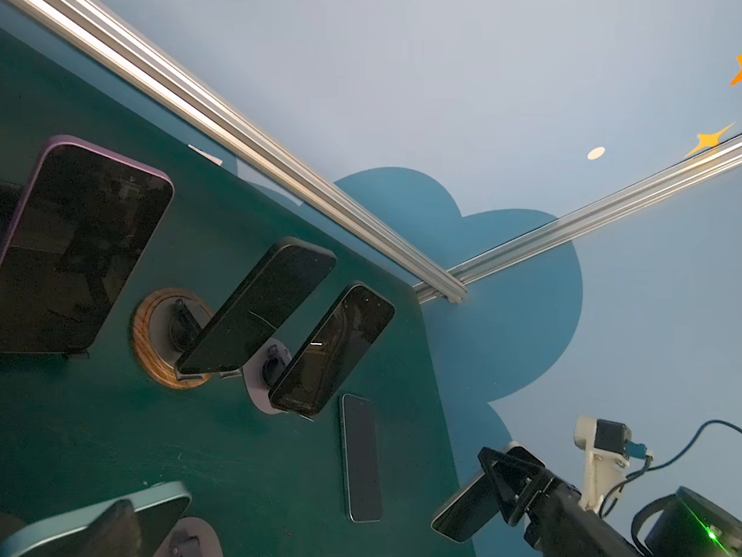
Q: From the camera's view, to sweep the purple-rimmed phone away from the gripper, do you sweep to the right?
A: No
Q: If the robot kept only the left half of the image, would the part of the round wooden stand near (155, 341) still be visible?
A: Yes
